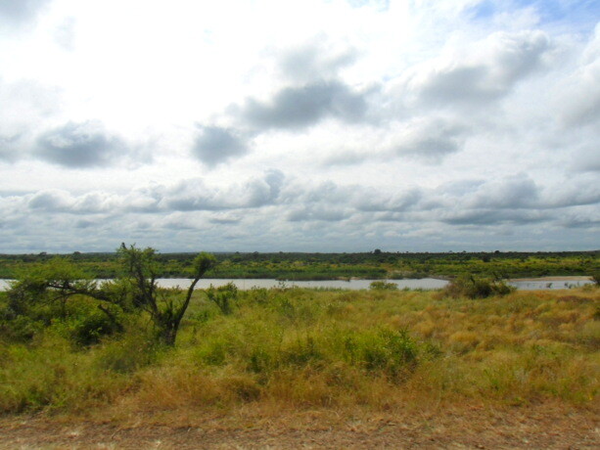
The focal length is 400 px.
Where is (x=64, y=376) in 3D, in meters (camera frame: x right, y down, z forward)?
(-3.65, 2.34, 6.25)

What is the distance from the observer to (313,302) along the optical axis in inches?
844

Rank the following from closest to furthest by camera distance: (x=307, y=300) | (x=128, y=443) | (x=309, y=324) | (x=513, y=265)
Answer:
(x=128, y=443)
(x=309, y=324)
(x=307, y=300)
(x=513, y=265)

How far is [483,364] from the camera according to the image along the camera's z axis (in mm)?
8102

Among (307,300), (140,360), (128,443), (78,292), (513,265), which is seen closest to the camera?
(128,443)

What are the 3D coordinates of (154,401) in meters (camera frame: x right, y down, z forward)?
(-1.97, 2.38, 5.45)

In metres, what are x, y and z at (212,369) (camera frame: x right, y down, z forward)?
(-1.43, 2.37, 6.63)

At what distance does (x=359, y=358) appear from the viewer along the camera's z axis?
6.91 m

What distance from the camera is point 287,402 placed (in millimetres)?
5383

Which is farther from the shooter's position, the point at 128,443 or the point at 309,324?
the point at 309,324

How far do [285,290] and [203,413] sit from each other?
2439cm

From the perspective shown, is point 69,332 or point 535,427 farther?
point 69,332

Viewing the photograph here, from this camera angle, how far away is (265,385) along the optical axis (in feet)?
19.3

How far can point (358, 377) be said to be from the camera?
19.8ft

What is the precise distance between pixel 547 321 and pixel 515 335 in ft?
11.2

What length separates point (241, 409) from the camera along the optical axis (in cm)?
523

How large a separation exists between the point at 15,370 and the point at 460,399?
673cm

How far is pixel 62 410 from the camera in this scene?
5.34 meters

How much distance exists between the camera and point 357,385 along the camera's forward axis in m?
5.81

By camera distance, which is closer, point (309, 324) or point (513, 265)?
point (309, 324)

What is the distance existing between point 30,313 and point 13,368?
531 cm

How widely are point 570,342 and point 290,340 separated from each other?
8.57 metres

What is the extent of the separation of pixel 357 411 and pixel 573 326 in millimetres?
12172
